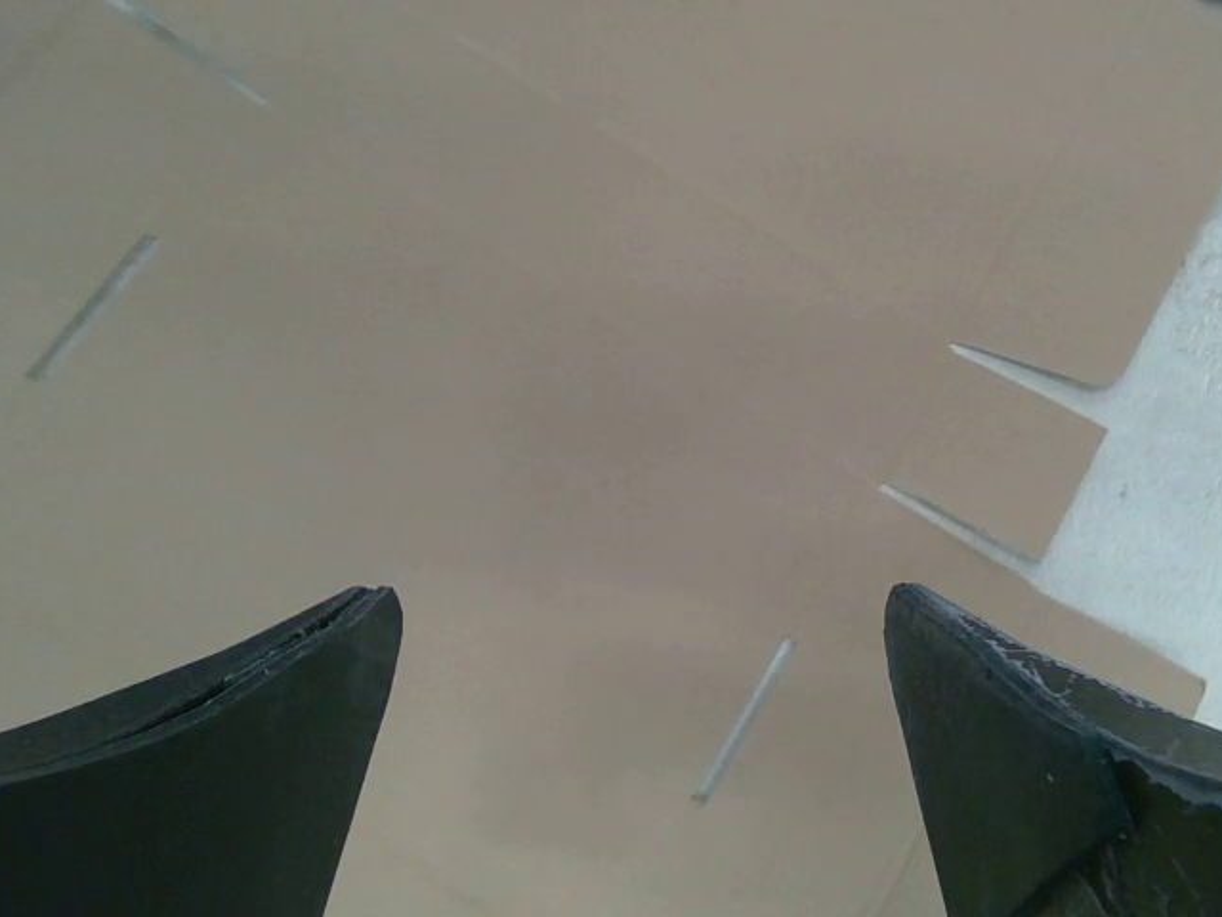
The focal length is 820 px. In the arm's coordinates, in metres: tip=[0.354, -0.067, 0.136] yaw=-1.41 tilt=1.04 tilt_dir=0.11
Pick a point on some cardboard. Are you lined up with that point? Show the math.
Cardboard: pixel (518, 363)
Going straight down, the gripper lands at: (622, 618)
Offset right in the picture ≈ -0.037 m
Offset up in the picture ≈ 0.085 m
Picture right, in the arm's axes = (cos(yaw), sin(yaw)) = (cos(-1.41), sin(-1.41)) = (0.160, -0.987)
Picture up, in the arm's axes = (-sin(yaw), cos(yaw)) = (0.987, 0.160)
Move = offset right × picture right + offset up × picture up = -0.037 × (0.160, -0.987) + 0.085 × (0.987, 0.160) = (0.078, 0.050) m
Target = tip + move = (0.354, -0.067) + (0.078, 0.050) = (0.432, -0.017) m
Distance to move = √(0.078² + 0.050²) = 0.093 m
Lined up (within 0.02 m)? 0.093 ≥ 0.02, so no
